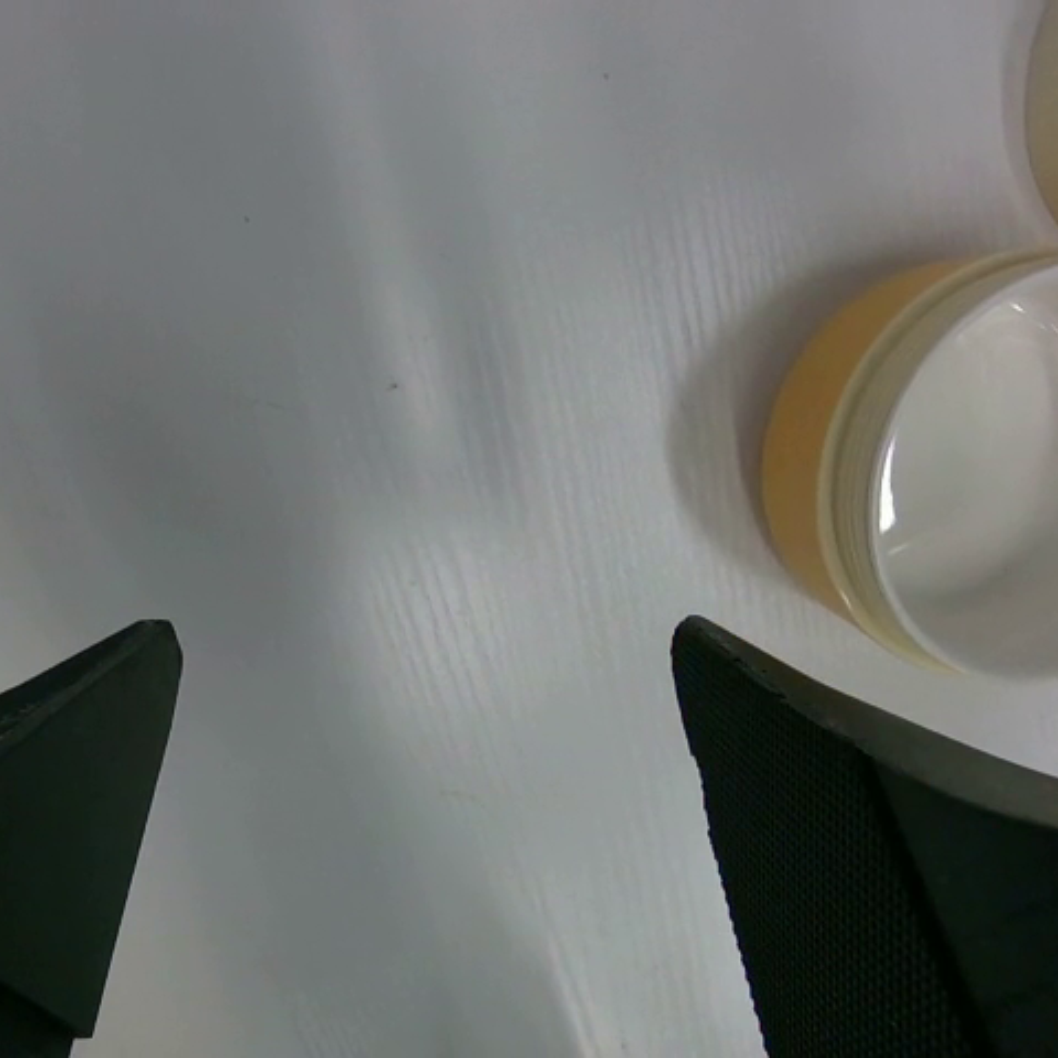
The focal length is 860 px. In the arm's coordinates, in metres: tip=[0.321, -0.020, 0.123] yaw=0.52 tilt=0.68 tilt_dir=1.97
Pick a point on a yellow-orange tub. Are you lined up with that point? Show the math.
Yellow-orange tub: pixel (942, 486)
Spot straight below the gripper: (387, 527)
Error right in the image ≈ 0.171 m
Error up in the image ≈ 0.009 m
Image right, in the arm's axes = (cos(yaw), sin(yaw)) = (cos(0.52), sin(0.52)) = (0.868, 0.497)
Image up, in the arm's axes = (-sin(yaw), cos(yaw)) = (-0.497, 0.868)
Move = error right * image right + error up * image up = 0.171 * (0.868, 0.497) + 0.009 * (-0.497, 0.868) = (0.144, 0.093) m
Goal = tip + move = (0.321, -0.020) + (0.144, 0.093) = (0.465, 0.073) m
Distance to move = sqrt(0.144^2 + 0.093^2) = 0.171 m
Lined up (within 0.02 m)? 0.171 >= 0.02, so no
